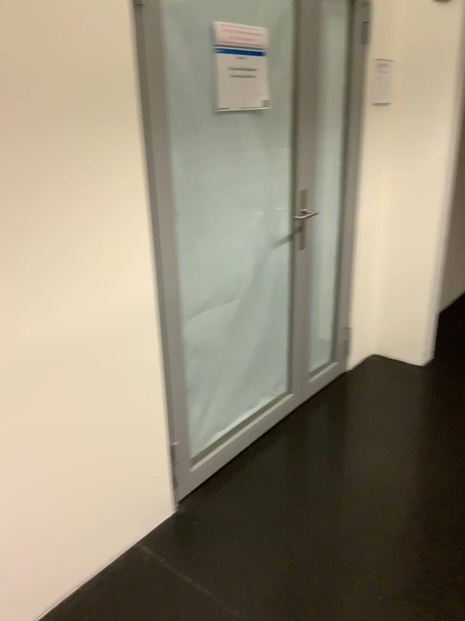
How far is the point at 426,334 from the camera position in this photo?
3186 mm

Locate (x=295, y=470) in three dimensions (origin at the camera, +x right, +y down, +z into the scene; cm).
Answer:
(28, 73, 228)

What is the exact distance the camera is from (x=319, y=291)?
9.30 ft

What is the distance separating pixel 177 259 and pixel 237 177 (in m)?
0.45

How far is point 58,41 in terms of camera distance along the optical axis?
1.28 meters

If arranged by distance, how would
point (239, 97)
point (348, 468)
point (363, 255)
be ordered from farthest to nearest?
1. point (363, 255)
2. point (348, 468)
3. point (239, 97)

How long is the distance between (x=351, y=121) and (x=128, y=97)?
58.2 inches

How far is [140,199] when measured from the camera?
1.67m

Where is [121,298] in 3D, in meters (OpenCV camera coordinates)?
(-0.35, -0.02, 1.64)

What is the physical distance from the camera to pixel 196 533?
6.34 feet

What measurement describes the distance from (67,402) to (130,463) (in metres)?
0.41

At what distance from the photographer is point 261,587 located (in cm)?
171

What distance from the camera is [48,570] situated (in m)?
1.62

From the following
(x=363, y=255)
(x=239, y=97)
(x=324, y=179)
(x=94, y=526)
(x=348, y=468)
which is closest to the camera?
(x=94, y=526)

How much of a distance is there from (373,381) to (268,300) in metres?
1.01

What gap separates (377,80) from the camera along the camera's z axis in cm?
264

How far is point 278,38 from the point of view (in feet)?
6.48

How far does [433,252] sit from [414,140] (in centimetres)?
65

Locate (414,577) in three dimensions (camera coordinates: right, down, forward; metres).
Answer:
(0.61, 0.91, 1.73)

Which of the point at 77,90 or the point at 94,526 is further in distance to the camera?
the point at 94,526

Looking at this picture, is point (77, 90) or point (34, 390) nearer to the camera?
point (77, 90)

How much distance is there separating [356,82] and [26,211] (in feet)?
6.12

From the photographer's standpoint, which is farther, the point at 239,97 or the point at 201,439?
the point at 201,439
